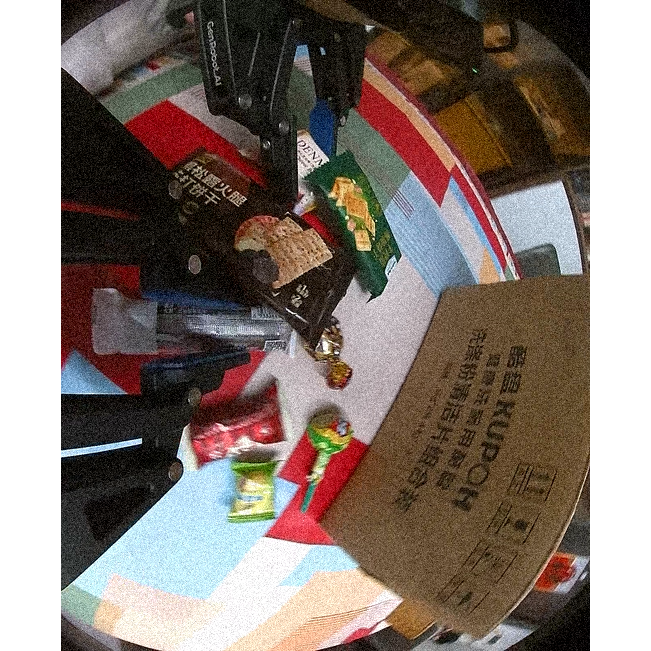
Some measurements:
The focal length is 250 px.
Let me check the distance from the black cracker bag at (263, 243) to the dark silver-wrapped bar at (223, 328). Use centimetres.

4 centimetres

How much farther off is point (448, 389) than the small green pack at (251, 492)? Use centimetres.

3 centimetres

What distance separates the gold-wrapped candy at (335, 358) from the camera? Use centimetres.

14 centimetres

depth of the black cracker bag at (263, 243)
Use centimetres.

11 centimetres

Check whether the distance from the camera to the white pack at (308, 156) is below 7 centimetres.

no

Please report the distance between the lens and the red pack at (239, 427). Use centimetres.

11 centimetres

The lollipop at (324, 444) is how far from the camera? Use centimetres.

13 centimetres

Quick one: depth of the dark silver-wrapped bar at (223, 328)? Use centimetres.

11 centimetres

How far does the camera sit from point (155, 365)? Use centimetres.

7 centimetres

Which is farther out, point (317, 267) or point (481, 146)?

point (481, 146)

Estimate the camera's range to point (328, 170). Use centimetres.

12 centimetres

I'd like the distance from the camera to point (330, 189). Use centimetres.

12 centimetres

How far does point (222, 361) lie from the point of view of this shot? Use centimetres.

10 centimetres

